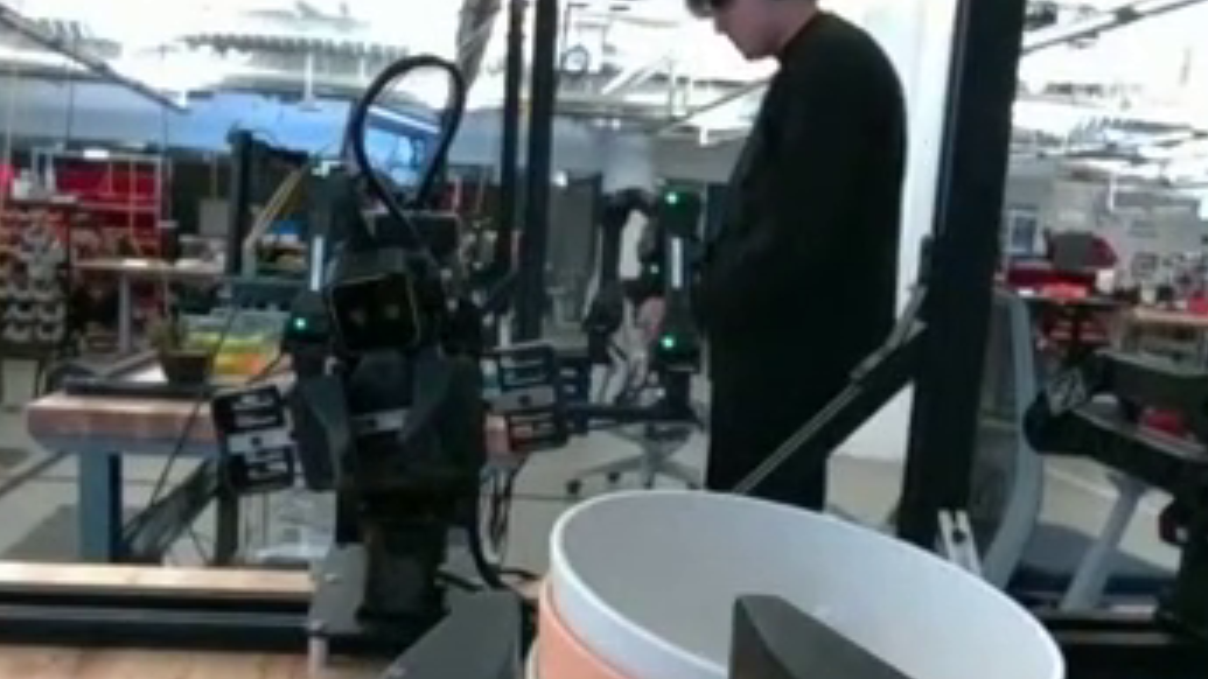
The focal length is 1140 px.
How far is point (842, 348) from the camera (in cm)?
189.0
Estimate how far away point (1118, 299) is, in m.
5.101
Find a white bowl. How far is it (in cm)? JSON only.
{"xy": [660, 554], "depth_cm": 39.2}
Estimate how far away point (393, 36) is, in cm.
540.4
